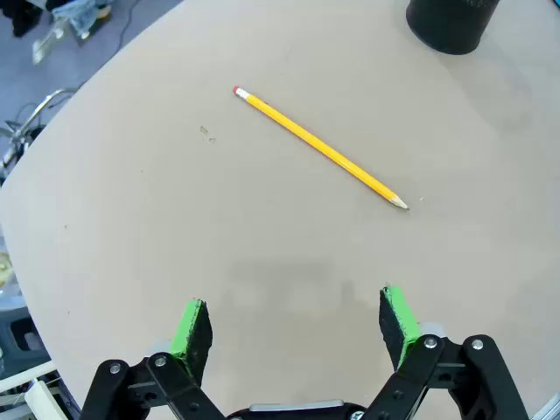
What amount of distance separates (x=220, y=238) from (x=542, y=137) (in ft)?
1.027

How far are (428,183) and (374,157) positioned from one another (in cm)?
4.9

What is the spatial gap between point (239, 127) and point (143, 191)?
0.106 m

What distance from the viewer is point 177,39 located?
0.291 meters

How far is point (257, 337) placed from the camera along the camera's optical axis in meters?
0.244

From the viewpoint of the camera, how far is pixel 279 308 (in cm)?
24.4

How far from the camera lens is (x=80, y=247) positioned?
0.934ft

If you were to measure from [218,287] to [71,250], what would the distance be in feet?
0.577

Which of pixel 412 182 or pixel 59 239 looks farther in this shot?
pixel 59 239

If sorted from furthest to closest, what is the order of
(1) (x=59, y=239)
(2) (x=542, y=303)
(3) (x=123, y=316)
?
(1) (x=59, y=239), (3) (x=123, y=316), (2) (x=542, y=303)

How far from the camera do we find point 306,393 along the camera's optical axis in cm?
23.2

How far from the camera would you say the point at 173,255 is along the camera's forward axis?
0.867 feet

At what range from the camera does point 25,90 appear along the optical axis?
155.7cm

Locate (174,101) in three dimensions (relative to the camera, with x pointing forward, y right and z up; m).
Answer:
(0.282, -0.101, 0.108)

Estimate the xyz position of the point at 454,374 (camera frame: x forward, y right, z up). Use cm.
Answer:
(8.6, 5.9, -5.4)

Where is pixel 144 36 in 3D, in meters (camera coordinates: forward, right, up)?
(0.301, -0.154, 0.203)

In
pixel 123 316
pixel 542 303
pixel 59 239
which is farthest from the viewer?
pixel 59 239

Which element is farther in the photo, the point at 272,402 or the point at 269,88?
the point at 269,88

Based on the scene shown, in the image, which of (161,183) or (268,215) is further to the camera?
(161,183)

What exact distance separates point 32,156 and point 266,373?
14.81 inches

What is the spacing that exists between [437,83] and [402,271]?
167 mm

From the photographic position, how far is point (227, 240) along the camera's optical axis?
10.13 inches

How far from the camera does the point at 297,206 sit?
0.822ft
